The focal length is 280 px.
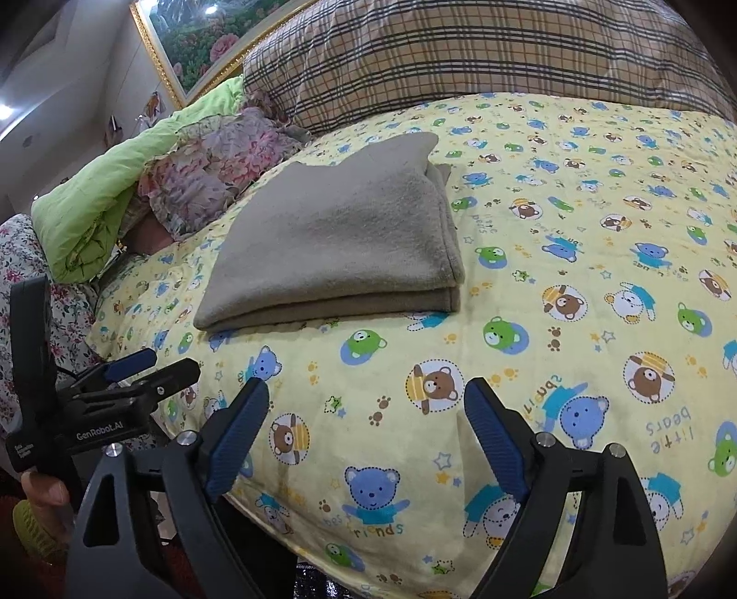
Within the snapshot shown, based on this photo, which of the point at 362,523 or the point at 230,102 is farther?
the point at 230,102

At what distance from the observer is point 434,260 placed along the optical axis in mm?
157

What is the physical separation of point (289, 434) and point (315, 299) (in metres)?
0.087

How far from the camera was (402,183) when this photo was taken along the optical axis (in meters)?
0.189

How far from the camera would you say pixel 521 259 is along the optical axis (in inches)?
7.10

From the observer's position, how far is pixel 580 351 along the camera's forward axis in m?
0.116

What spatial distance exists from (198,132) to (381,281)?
25.73 inches

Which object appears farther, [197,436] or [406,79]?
[406,79]

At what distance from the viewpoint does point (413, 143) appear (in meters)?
0.254

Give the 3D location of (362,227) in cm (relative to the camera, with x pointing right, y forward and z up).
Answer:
(-0.3, 19.4, 5.4)

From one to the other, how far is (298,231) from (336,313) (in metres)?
0.076

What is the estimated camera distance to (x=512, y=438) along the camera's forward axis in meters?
0.072

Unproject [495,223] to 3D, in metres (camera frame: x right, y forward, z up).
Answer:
(0.109, 0.214, 0.069)

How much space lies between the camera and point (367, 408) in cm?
13.9

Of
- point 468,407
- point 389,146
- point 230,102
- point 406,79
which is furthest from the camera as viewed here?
point 230,102

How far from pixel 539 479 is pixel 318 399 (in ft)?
0.405

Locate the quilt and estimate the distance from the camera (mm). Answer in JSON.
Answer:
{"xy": [576, 231], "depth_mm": 181}

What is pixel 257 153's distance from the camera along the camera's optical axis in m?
0.575
